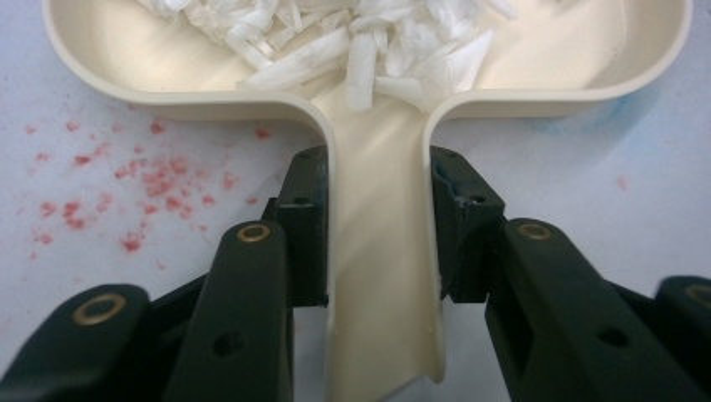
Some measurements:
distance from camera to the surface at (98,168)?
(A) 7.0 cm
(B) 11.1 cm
(B)
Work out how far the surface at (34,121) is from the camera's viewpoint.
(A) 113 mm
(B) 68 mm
(A)
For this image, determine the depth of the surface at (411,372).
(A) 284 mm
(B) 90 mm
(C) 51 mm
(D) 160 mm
(B)
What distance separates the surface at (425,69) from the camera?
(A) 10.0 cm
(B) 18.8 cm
(A)
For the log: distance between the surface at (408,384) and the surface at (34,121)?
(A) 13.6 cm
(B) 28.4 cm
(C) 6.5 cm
(A)
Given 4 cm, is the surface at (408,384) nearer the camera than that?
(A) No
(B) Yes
(A)
